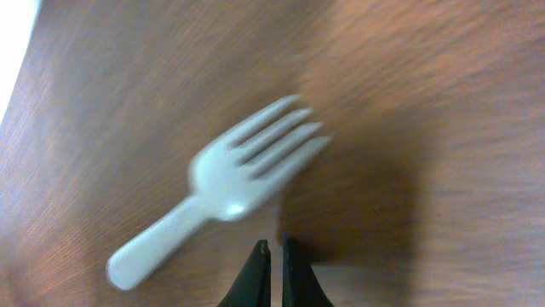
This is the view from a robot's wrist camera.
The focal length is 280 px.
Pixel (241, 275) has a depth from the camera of 6.8 centimeters.
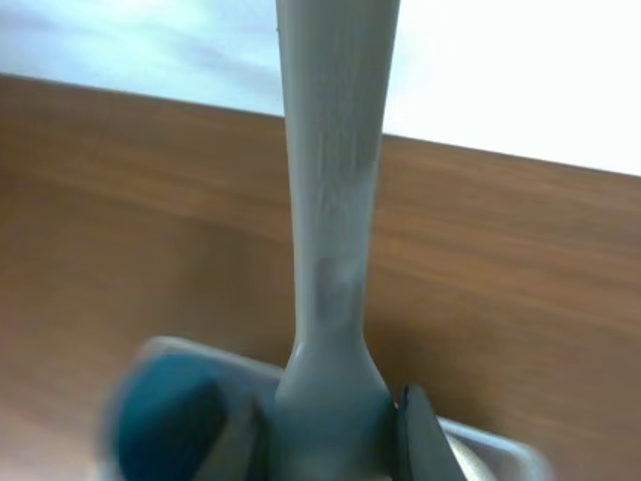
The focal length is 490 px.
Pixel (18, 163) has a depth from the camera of 68.1 centimeters.
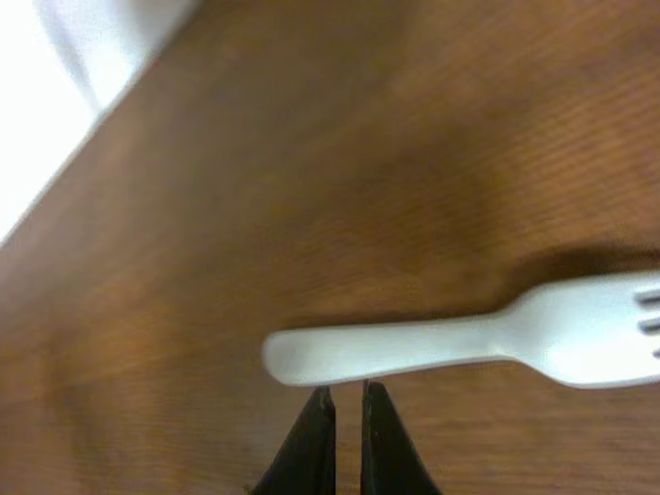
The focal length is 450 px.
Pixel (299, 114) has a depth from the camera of 17.2 centimeters.
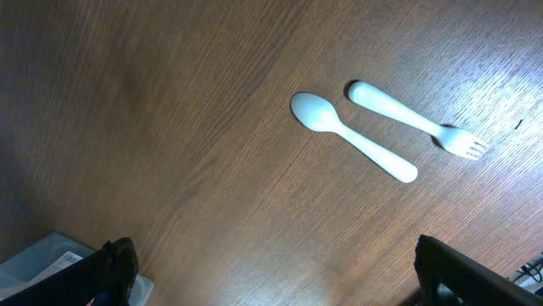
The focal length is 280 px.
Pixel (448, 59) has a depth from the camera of 26.2 centimeters.
